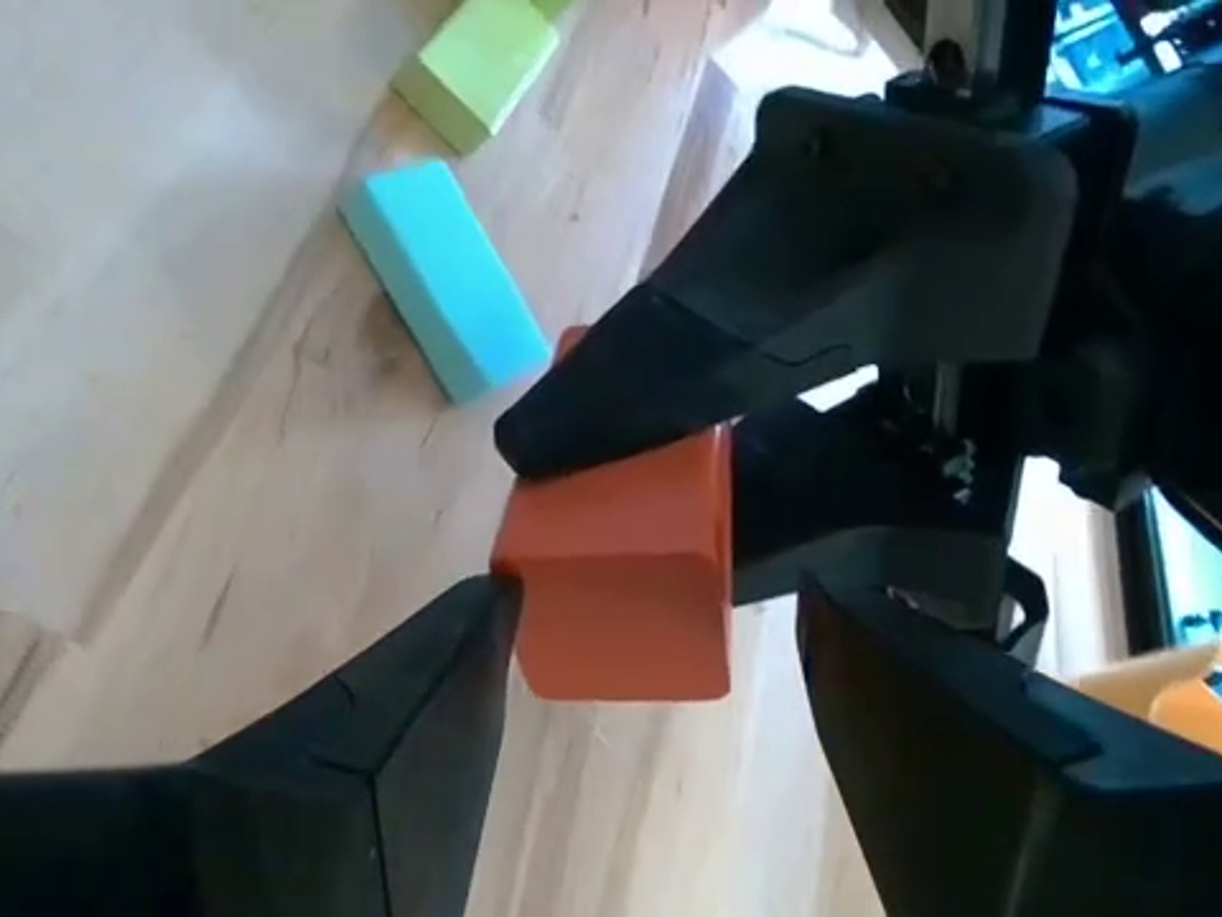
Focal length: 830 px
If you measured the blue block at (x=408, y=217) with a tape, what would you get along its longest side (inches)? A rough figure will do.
Around 2 in long.

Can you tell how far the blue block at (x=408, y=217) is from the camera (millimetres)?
Maybe 204 mm.

